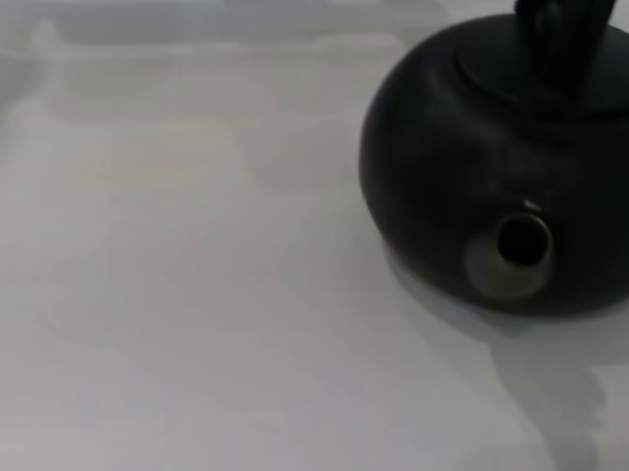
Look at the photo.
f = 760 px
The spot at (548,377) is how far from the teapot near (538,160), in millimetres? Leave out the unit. 82
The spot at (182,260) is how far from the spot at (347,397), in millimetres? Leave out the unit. 96
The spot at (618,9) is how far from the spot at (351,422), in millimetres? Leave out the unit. 372
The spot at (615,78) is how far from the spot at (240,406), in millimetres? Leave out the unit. 167
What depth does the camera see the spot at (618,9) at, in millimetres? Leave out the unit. 498
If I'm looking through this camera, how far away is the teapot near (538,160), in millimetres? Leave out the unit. 238
